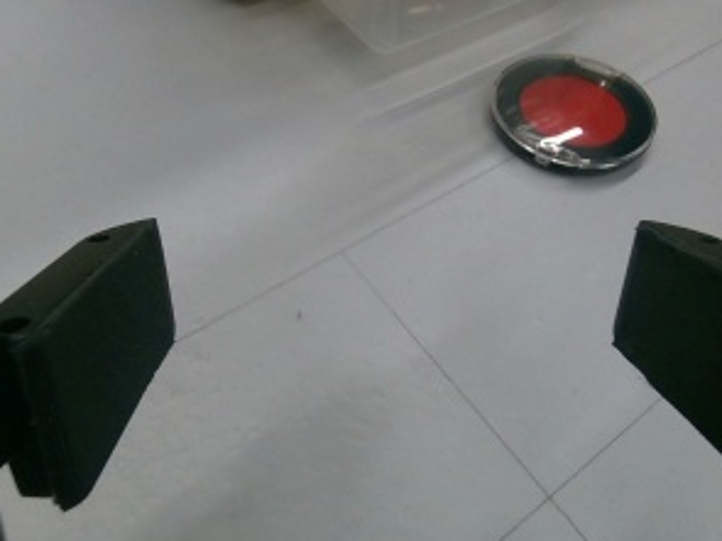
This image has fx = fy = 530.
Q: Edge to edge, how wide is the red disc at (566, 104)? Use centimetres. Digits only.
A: 3.9
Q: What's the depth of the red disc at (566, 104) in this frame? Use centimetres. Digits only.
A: 20.4
